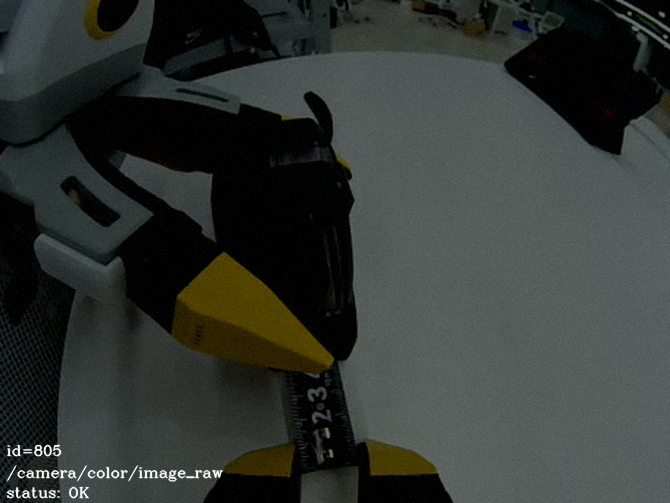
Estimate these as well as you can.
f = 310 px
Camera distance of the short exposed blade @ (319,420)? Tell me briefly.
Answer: It's 10.1 centimetres away.
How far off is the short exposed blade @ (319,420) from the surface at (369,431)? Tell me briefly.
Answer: About 3.5 centimetres.
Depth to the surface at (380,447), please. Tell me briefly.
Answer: Roughly 9.0 centimetres.
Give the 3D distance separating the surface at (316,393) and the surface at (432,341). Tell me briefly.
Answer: 6.8 centimetres or so.
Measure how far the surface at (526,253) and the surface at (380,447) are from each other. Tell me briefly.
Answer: The distance is about 15.4 centimetres.
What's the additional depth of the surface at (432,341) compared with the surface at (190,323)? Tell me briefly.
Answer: 6.3 centimetres, approximately.
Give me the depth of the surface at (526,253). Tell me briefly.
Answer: It's about 17.6 centimetres away.
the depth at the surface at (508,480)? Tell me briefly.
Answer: About 10.1 centimetres.
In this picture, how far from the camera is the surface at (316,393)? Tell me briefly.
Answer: 10.8 centimetres or so.
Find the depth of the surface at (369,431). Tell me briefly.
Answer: It's 12.2 centimetres away.
